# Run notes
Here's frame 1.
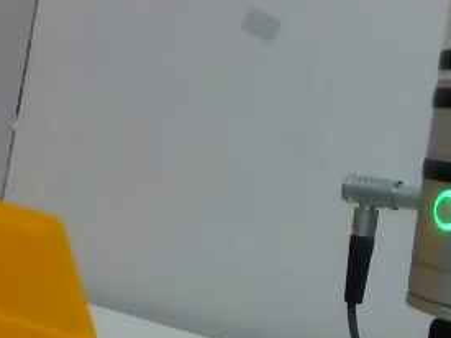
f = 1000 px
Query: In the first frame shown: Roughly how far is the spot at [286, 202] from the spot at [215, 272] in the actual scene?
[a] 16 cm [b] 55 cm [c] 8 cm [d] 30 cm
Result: [c]
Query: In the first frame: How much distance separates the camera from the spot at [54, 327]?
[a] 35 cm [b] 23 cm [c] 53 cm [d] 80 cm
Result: [c]
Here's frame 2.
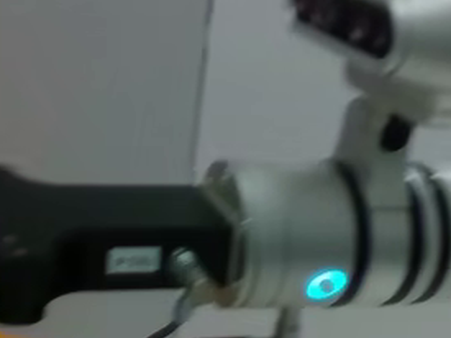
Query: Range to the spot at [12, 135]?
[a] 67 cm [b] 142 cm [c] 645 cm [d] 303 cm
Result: [a]
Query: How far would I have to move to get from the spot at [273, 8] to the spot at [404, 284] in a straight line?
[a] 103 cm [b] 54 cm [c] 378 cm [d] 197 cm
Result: [b]
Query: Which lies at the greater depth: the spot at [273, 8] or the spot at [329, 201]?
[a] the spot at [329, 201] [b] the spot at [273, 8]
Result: [b]
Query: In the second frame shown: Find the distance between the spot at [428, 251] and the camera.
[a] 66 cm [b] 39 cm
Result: [b]
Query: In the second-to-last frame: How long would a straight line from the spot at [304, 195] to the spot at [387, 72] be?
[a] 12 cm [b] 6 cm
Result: [a]
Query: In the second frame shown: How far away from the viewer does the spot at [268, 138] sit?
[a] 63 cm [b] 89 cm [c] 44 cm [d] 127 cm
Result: [b]
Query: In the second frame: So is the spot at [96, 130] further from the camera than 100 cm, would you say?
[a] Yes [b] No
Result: [b]
